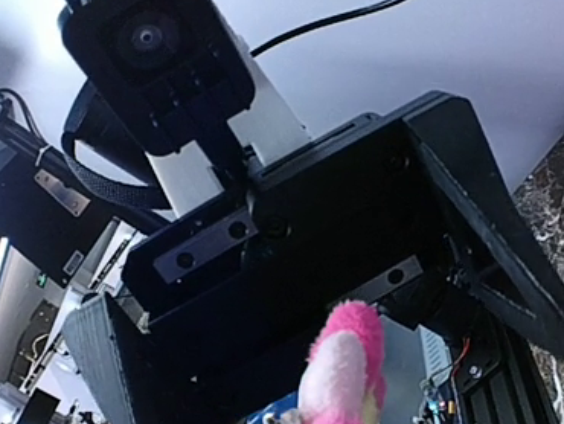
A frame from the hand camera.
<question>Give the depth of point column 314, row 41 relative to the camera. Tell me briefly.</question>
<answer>Looking through the camera, point column 314, row 41 is about 669 mm away.</answer>
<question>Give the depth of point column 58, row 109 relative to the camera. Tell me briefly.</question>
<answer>Looking through the camera, point column 58, row 109 is about 766 mm away.</answer>
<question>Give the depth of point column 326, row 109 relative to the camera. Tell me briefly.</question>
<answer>Looking through the camera, point column 326, row 109 is about 709 mm away.</answer>
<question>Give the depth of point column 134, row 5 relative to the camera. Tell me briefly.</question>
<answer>Looking through the camera, point column 134, row 5 is about 116 mm away.</answer>
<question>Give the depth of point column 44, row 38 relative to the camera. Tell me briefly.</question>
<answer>Looking through the camera, point column 44, row 38 is about 713 mm away.</answer>
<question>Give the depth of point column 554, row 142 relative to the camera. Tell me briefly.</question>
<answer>Looking through the camera, point column 554, row 142 is about 674 mm away.</answer>
